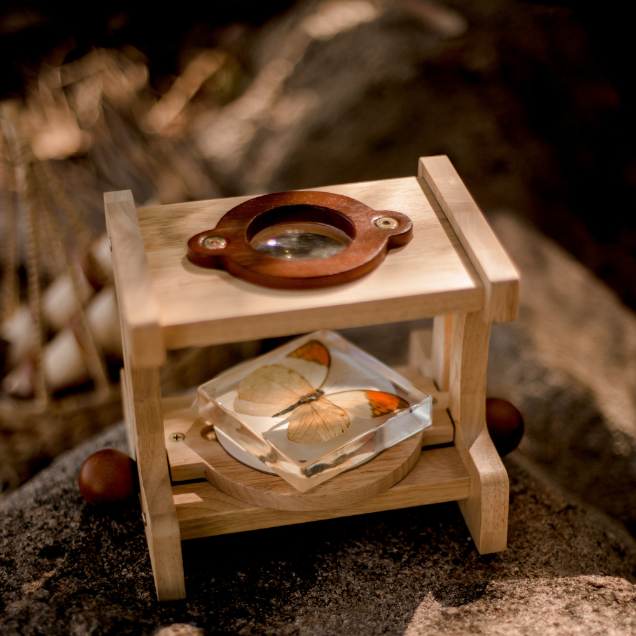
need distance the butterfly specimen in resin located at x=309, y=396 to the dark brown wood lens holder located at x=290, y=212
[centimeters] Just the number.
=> 8.1
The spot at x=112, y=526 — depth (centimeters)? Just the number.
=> 44.7
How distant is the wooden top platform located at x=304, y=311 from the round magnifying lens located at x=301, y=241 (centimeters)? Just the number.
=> 5.4
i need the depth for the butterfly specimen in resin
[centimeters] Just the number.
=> 43.2
